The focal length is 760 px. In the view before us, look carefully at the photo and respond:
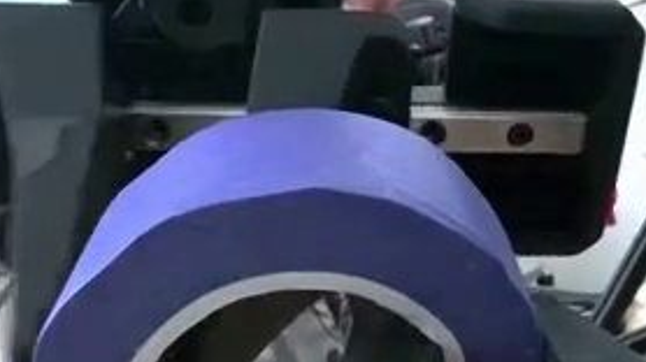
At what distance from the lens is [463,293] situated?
0.085 meters

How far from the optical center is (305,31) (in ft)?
0.506

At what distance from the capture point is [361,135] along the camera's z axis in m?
0.096

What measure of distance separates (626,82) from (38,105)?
0.403 ft

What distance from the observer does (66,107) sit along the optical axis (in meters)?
0.143

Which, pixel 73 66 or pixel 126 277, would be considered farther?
pixel 73 66

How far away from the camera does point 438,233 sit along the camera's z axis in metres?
0.082

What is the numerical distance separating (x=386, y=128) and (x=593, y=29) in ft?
0.274

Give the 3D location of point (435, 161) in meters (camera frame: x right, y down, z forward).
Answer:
(0.015, -0.003, 0.100)

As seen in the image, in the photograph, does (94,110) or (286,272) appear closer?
(286,272)

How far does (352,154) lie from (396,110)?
7.3 cm

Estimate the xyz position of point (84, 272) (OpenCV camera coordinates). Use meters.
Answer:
(-0.027, 0.010, 0.088)

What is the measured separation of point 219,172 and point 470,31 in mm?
99

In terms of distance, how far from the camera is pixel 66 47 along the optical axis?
0.151 metres

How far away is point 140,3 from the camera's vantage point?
173 millimetres

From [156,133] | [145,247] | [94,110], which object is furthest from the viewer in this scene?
[156,133]

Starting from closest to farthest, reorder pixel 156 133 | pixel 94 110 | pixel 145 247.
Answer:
pixel 145 247 → pixel 94 110 → pixel 156 133

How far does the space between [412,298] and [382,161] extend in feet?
0.056

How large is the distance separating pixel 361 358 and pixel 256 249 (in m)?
0.017

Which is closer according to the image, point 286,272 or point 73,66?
point 286,272

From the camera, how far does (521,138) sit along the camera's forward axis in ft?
0.566

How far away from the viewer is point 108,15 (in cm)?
16.2

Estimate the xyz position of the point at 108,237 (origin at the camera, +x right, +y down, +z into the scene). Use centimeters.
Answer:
(-2.4, 0.7, 9.0)
